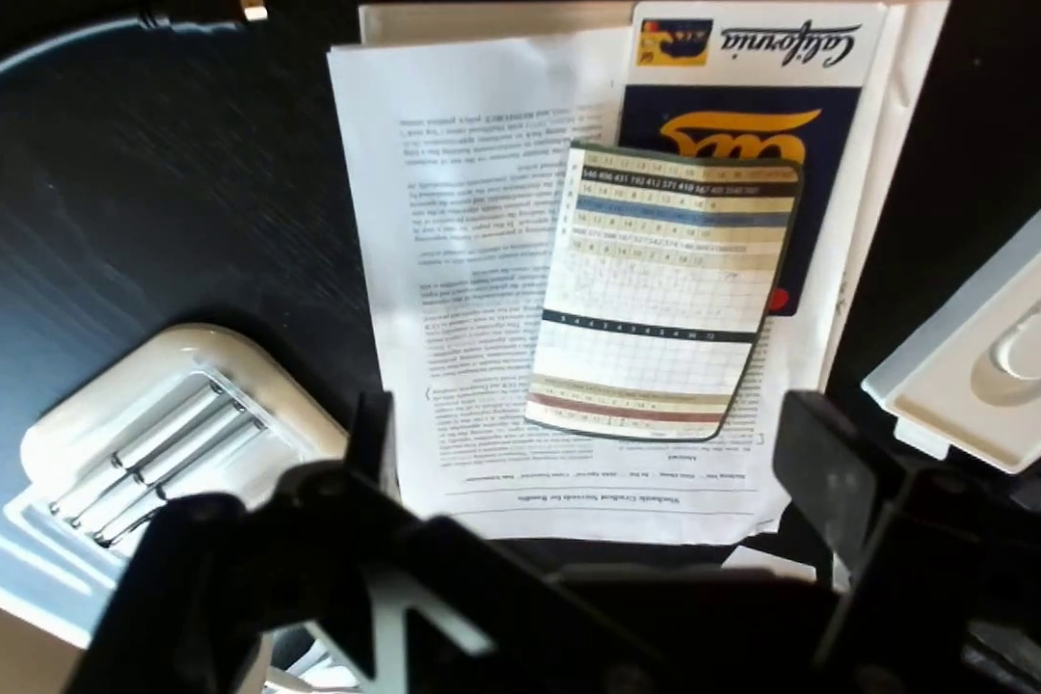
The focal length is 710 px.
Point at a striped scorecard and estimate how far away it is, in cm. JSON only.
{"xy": [655, 290], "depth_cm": 31.9}
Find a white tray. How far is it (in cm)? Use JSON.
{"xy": [993, 387], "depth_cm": 33.2}
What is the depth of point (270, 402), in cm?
35.8
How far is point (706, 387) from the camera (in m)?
0.346
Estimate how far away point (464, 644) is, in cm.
8.2
